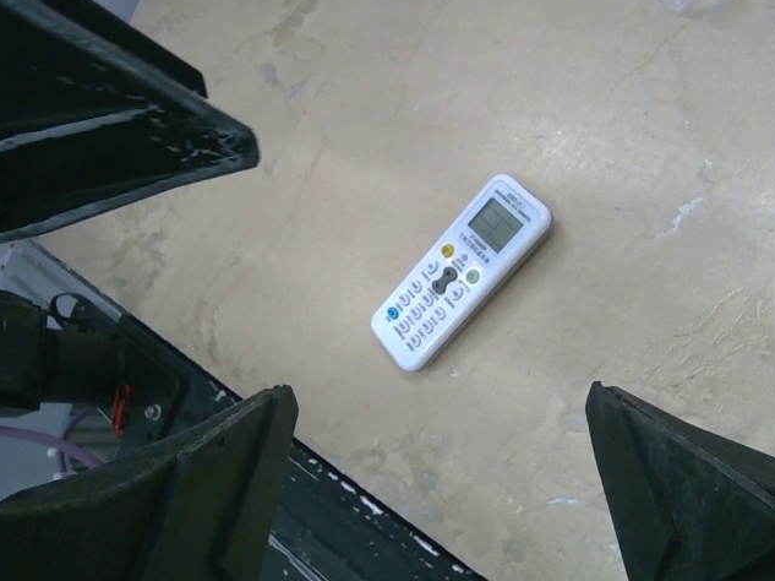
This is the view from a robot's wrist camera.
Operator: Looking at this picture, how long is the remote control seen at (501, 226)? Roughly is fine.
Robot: 13 cm.
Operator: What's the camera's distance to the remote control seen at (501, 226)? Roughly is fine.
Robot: 32 cm.
